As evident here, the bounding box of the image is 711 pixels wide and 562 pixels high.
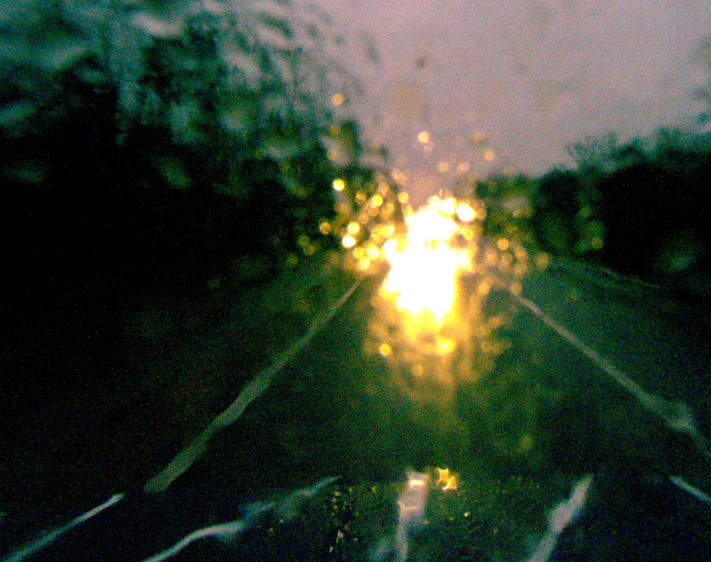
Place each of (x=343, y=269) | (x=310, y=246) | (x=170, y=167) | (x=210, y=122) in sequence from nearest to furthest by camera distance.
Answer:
1. (x=343, y=269)
2. (x=310, y=246)
3. (x=170, y=167)
4. (x=210, y=122)

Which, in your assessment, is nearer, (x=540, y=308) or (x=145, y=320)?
(x=540, y=308)

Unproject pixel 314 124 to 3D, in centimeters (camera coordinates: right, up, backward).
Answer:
(-493, 1885, -6003)

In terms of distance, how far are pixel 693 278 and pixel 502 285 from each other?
998cm

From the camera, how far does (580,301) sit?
9.25m

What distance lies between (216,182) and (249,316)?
36.8 meters

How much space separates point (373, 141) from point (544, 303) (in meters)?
71.3

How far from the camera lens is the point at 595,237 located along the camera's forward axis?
25.9 meters

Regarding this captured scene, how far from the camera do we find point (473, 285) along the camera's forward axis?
12050 millimetres

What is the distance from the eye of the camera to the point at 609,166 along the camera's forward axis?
163 feet

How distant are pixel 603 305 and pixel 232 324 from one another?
6942 mm

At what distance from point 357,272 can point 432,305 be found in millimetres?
7896

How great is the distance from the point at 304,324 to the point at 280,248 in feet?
49.5

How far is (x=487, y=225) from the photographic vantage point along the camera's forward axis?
7275 cm

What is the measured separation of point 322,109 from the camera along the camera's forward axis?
57410 mm

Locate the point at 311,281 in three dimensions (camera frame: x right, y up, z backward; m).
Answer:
(-1.30, 0.02, -16.00)

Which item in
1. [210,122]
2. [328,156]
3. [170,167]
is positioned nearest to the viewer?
[170,167]

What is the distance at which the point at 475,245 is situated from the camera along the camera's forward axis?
92.8 feet

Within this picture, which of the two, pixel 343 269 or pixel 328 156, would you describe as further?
pixel 328 156

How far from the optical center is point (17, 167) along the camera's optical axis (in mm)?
16419

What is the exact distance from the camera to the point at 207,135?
44.6 meters

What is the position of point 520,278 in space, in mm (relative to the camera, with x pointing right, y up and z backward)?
(4382, 33, -13026)

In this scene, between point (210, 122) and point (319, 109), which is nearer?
point (210, 122)
